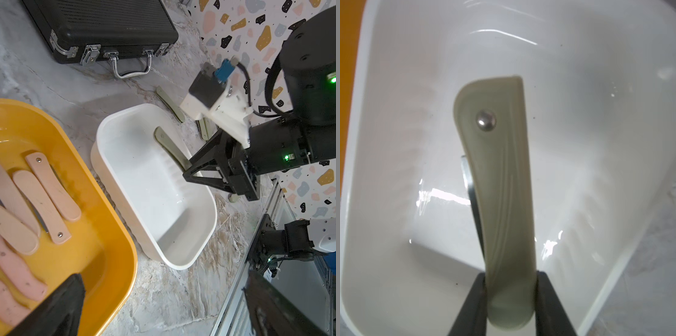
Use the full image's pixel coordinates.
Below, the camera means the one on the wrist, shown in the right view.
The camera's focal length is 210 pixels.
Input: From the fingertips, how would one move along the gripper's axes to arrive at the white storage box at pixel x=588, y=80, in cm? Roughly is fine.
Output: Right 5 cm, up 7 cm and forward 10 cm.
